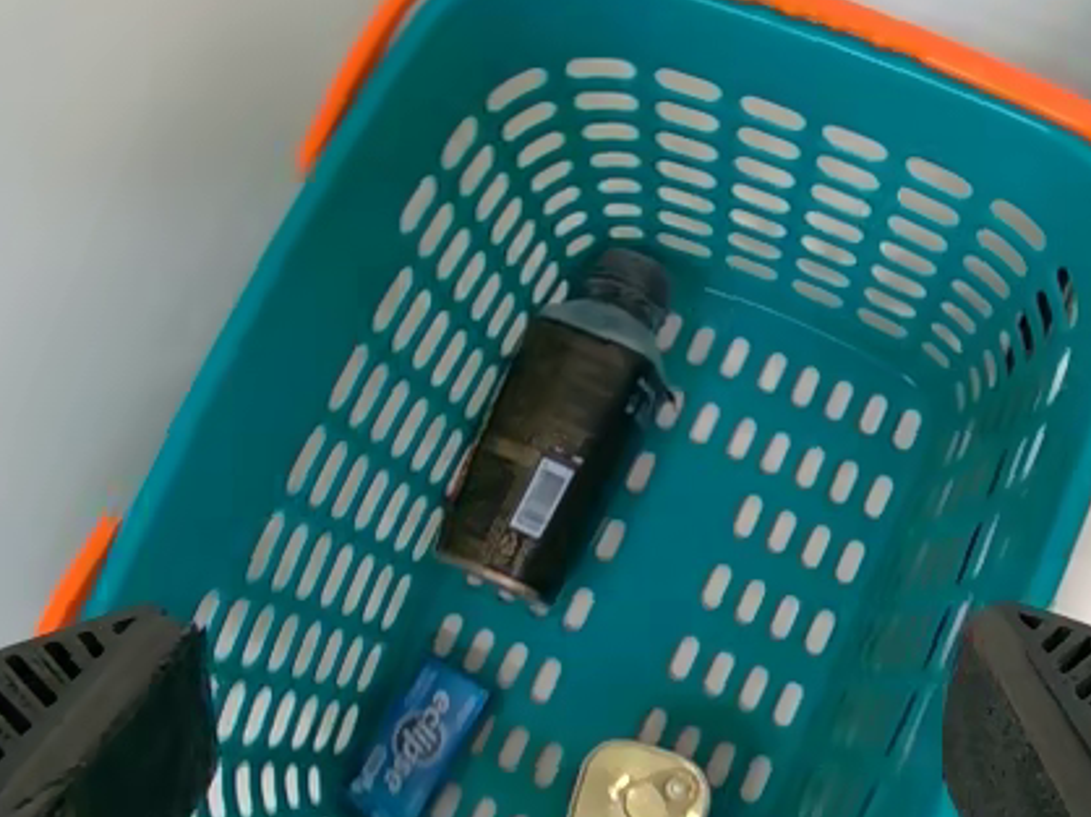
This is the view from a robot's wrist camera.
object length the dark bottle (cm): 16.4
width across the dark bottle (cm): 6.0
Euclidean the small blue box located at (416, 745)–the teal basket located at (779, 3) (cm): 33.6
